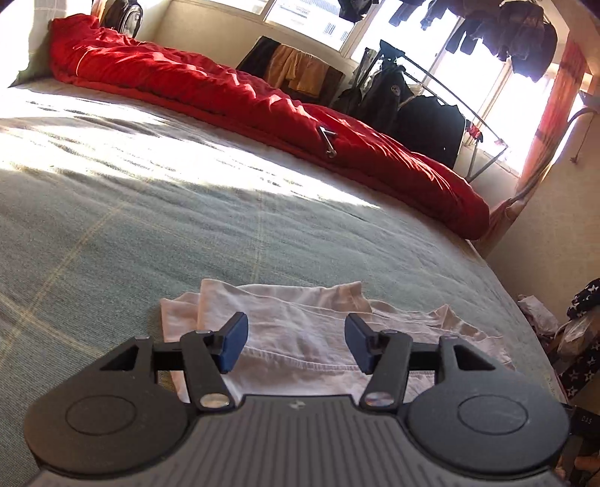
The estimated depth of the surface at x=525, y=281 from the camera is 1.421 metres.
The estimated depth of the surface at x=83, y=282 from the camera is 0.160 metres.
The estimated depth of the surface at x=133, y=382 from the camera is 0.061 metres.
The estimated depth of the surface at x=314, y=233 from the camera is 0.396 metres.
